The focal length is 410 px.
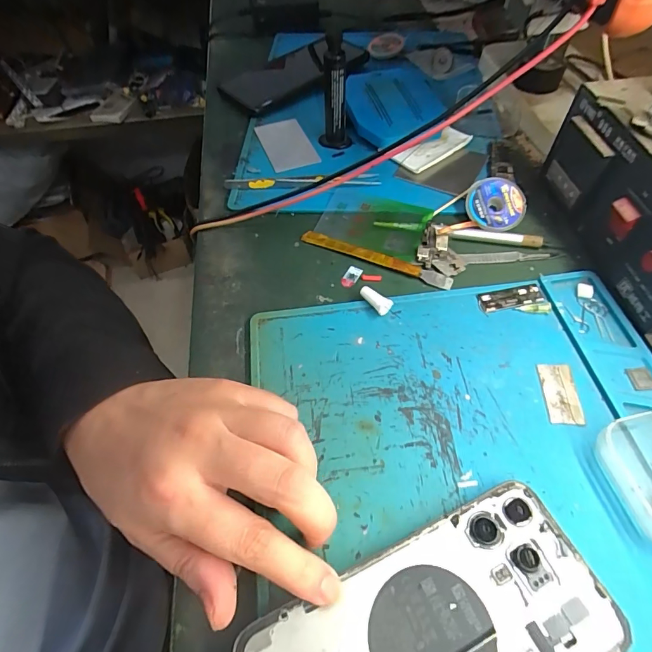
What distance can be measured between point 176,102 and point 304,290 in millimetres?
809

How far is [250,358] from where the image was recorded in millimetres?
267

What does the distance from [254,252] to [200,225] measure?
5.1 cm

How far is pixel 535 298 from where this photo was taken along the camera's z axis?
28.3 cm

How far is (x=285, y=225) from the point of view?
341 mm

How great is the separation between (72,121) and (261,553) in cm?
102.0

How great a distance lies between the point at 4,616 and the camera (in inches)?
9.15

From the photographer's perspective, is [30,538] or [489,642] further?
[30,538]

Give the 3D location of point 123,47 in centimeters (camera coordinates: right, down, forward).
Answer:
(-46.1, -63.2, 92.5)

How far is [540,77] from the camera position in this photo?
38.6 cm

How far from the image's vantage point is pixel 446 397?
0.805ft

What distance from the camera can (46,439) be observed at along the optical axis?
0.238m

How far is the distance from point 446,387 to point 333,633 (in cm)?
14.0

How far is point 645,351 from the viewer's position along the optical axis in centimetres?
25.4

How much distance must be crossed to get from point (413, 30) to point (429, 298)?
431 mm

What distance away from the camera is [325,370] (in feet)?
0.845

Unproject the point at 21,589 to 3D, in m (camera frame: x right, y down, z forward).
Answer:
(-0.181, 0.156, 0.241)

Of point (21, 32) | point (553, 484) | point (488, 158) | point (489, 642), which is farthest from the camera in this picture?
point (21, 32)

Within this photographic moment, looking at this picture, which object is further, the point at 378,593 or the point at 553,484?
the point at 553,484

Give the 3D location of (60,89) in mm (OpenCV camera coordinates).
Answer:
(-585, -522, 897)

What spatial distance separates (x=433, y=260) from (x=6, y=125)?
1.016 metres

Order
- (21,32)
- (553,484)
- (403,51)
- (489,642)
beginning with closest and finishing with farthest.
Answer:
1. (489,642)
2. (553,484)
3. (403,51)
4. (21,32)
